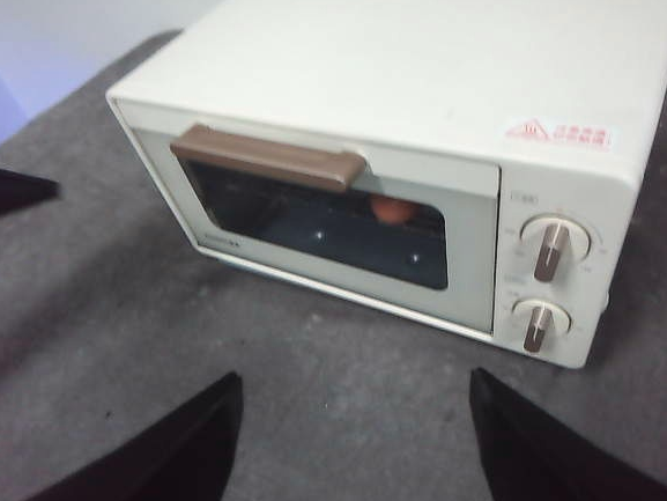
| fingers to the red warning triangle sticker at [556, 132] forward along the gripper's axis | 7 in |
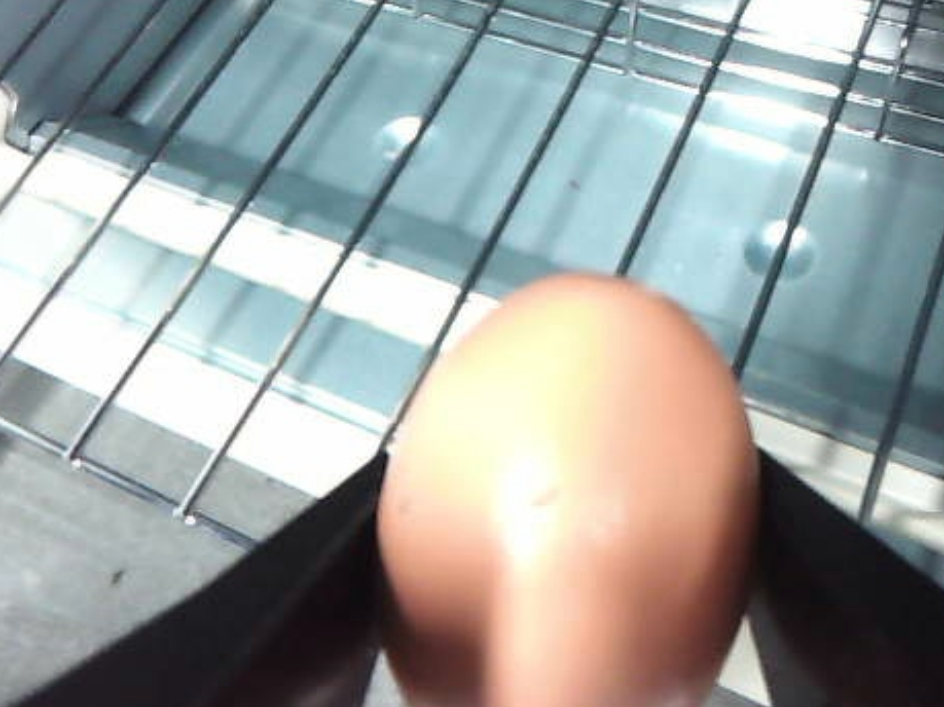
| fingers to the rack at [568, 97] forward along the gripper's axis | 5 in |
